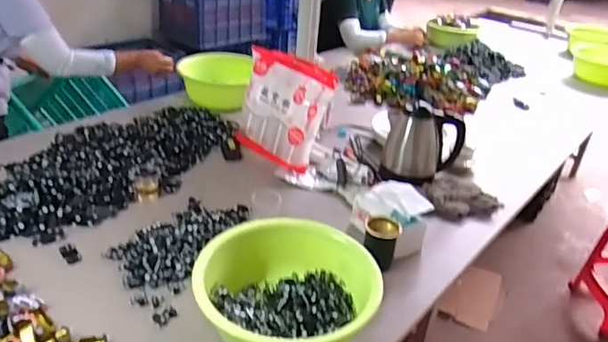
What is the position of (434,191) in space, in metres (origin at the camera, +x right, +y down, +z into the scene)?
(0.345, 0.053, 1.359)

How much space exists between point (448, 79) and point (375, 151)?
63.6 cm

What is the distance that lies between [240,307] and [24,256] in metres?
0.49

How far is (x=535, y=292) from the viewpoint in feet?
7.17

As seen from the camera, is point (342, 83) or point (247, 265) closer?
point (247, 265)

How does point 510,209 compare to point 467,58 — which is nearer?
point 510,209

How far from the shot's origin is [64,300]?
0.95m

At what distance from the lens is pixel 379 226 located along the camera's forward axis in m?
1.10

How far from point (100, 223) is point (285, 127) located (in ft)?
1.75

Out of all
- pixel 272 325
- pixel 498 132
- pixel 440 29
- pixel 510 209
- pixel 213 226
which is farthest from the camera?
pixel 440 29

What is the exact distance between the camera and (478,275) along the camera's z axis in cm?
232.4

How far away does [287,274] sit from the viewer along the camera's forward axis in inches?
41.10

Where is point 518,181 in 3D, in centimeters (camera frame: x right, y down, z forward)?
(64.8, 3.1, 155.0)

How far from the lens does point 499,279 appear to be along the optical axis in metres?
2.28

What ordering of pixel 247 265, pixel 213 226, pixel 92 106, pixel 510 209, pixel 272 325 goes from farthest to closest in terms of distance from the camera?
pixel 92 106 > pixel 510 209 > pixel 213 226 > pixel 247 265 > pixel 272 325

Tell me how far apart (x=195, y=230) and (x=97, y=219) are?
9.11 inches

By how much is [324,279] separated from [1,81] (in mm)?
1161

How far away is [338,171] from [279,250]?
1.396 feet

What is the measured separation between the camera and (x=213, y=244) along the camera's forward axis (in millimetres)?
940

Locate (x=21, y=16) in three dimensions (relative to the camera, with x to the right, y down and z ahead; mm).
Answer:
(-775, -423, 1417)

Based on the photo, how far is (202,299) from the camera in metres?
0.85

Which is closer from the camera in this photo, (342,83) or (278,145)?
(278,145)

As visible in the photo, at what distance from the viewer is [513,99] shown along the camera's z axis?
2.11 m
